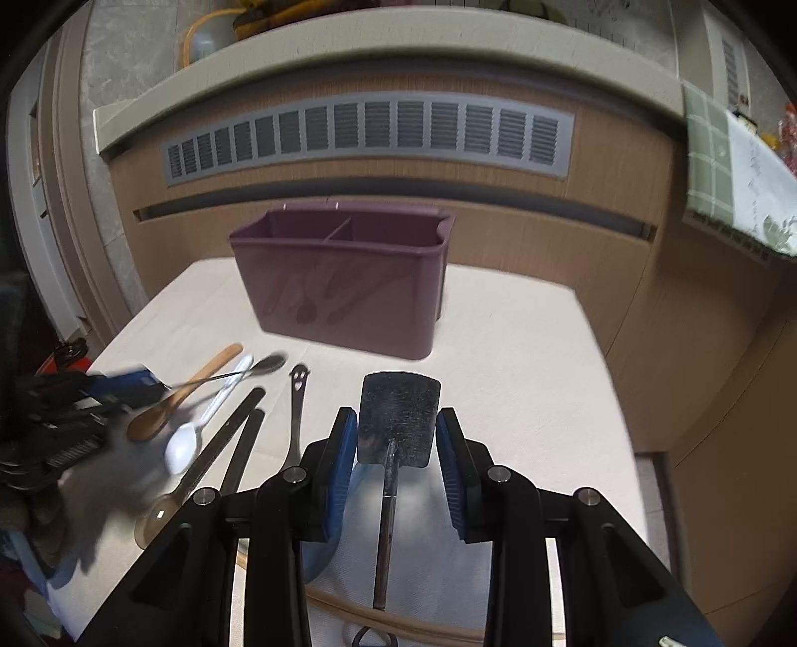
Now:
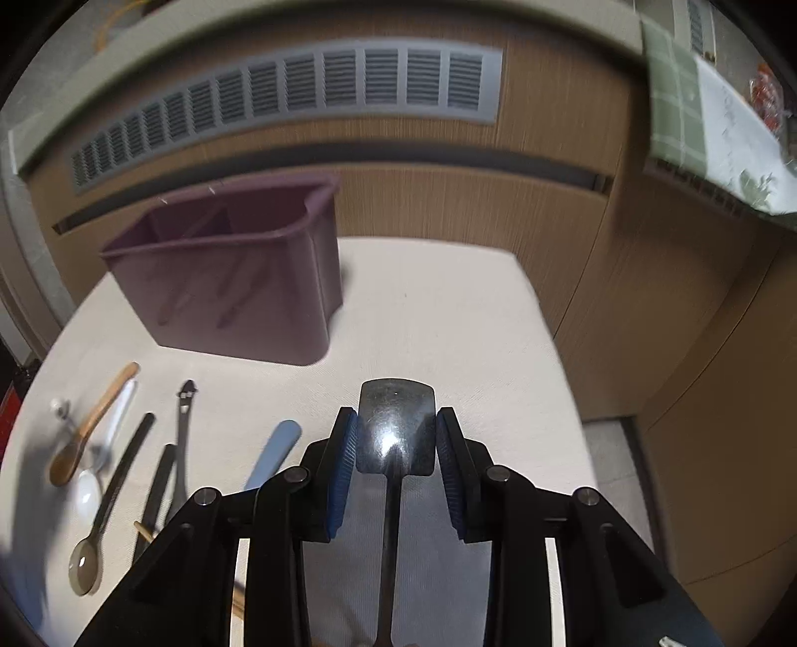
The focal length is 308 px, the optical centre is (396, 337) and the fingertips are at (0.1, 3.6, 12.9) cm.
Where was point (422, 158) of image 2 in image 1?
[505, 202]
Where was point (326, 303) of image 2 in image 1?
[436, 313]
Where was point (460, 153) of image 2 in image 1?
[536, 200]
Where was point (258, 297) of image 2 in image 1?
[370, 301]
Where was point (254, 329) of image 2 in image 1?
[365, 326]
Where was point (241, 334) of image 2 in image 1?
[350, 330]
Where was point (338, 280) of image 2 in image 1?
[441, 297]
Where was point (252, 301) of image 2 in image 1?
[364, 303]
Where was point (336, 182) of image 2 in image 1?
[454, 216]
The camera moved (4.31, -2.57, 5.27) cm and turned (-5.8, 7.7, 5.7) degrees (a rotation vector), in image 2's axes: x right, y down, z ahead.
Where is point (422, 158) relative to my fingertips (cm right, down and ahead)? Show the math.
Same point in image 1: (505, 202)
Lens distortion: too large to triangulate
Depth by eye ≈ 26.8 cm
Right of the camera ≈ 2.6 cm
Down from the camera ≈ -17.9 cm
Offset = (right, down, depth) − fingertips = (2.6, -17.9, 26.8) − (0.1, 3.6, 12.9) = (2.5, -21.5, 13.9) cm
Would the fingertips close on that exact spot? no
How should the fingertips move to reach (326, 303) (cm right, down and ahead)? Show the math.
Same point in image 1: (436, 313)
Lens distortion: small
With the camera's turn undone = (436, 313) rotated by (5.8, -7.7, -5.7) degrees = (391, 280)
Shift in x = 391 − 326 = 65 px
Pixels from centre = 391 − 396 = -5 px
Depth = (focal length × move right − pixels from centre × move ahead) / shift = (308 × 4.31 − (-5) × 5.27) / 65 = (1327.48 − (-26.35)) / 65 = 1353.83 / 65 = 20.8 cm
Right of the camera ≈ -4.9 cm
Down from the camera ≈ -2.4 cm
Offset = (right, down, depth) − fingertips = (-4.9, -2.4, 20.8) − (0.1, 3.6, 12.9) = (-5.0, -6.0, 7.9) cm
Would the fingertips close on that exact spot? no
